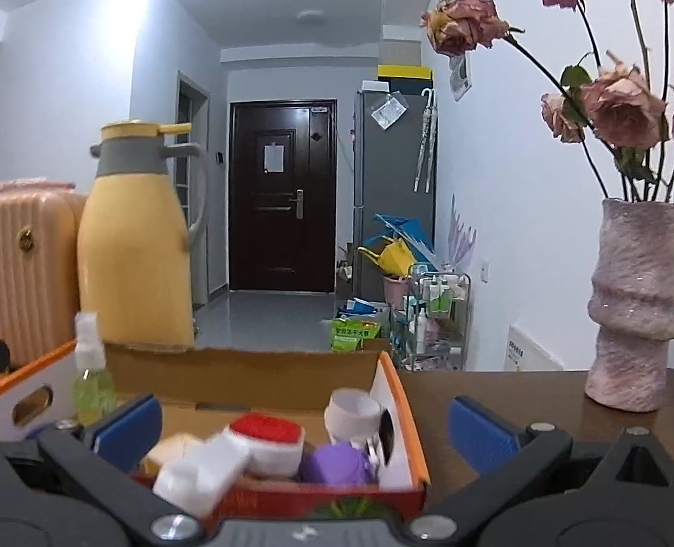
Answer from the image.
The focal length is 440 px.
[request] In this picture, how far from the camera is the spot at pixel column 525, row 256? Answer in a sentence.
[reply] Looking through the camera, the spot at pixel column 525, row 256 is about 135.0cm away.
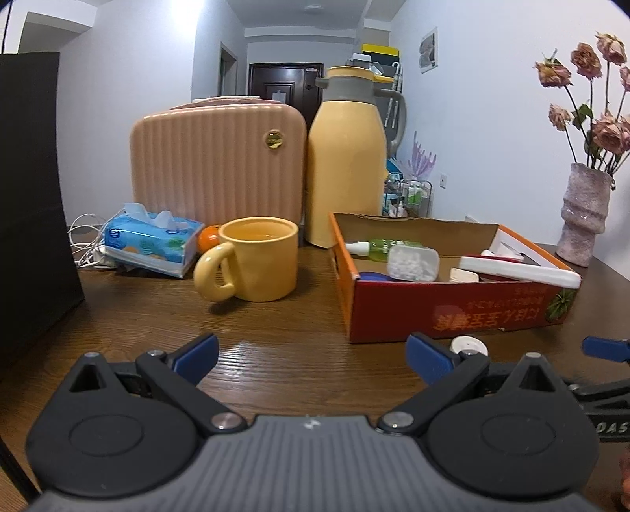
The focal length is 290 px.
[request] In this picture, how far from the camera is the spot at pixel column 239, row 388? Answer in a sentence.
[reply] Looking through the camera, the spot at pixel column 239, row 388 is about 21.8cm away.
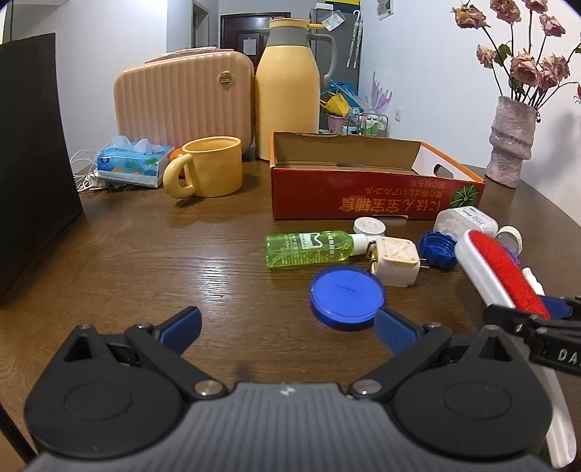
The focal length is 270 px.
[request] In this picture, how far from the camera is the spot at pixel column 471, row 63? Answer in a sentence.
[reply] Looking through the camera, the spot at pixel column 471, row 63 is about 81.9cm away.
